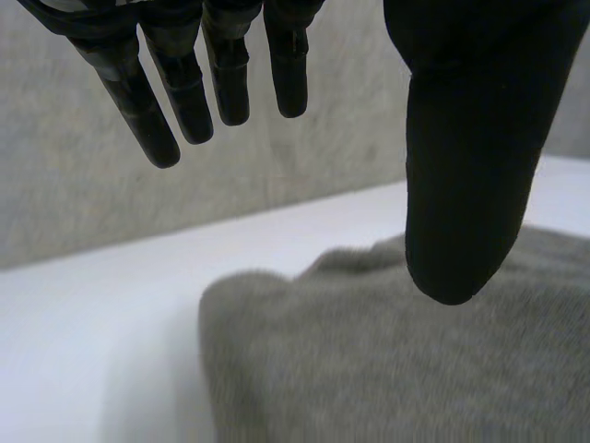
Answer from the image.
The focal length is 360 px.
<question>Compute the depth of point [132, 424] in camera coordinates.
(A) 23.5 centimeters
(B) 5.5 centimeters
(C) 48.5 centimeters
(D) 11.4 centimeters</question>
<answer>A</answer>
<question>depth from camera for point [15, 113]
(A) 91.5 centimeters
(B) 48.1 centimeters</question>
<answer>B</answer>
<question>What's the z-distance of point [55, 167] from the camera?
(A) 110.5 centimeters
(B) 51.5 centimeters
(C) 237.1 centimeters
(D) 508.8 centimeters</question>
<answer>B</answer>
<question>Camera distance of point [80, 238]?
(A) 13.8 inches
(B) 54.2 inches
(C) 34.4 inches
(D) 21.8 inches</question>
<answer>D</answer>
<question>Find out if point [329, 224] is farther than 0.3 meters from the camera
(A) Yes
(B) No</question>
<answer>A</answer>
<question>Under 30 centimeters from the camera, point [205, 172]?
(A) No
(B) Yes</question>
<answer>A</answer>
